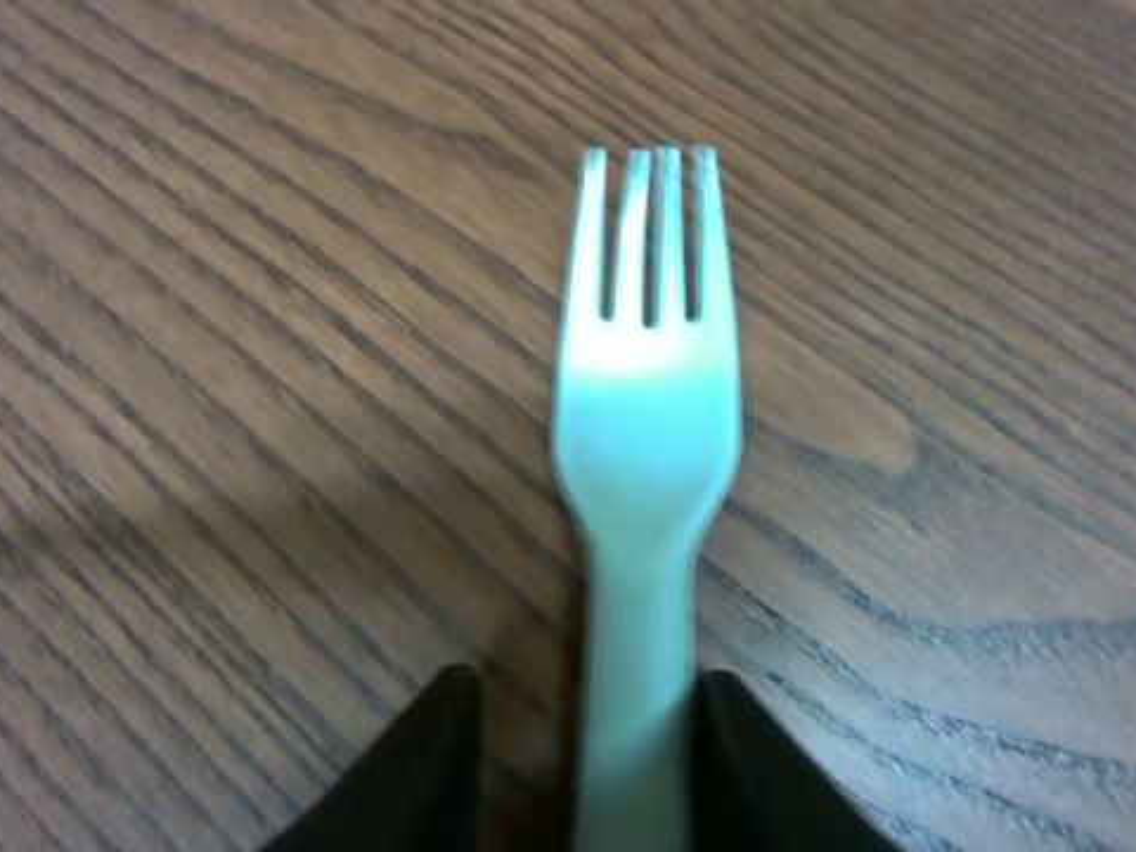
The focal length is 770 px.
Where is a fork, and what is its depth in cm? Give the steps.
Position in the image: (649, 365)
Opposite edges: (566, 499), (723, 499)
Apparent size = 723 - 566 = 157 px
True size: about 2.2 cm
Depth = focal length * true size / apparent size = 770 * 2.2 / 157 = 10.8 cm
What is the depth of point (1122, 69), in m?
0.13
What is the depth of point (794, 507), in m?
0.11
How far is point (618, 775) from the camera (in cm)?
9.4
